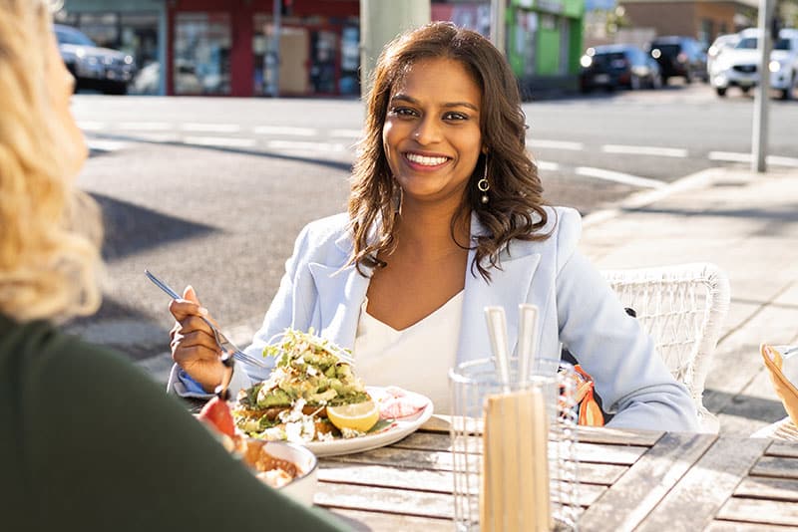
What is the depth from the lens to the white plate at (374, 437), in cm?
212.9
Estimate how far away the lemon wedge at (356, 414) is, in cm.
218.4
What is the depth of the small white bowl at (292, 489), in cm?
169.6
